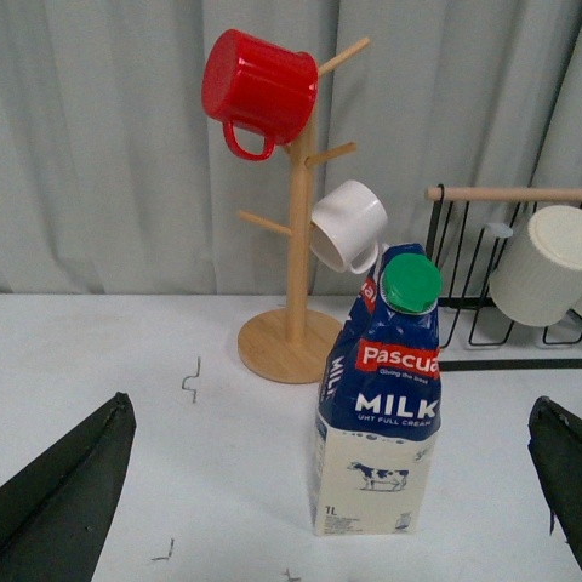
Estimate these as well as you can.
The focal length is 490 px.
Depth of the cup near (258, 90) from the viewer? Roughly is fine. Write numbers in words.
thirty-five centimetres
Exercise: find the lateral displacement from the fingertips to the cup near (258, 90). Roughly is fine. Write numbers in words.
left: two centimetres
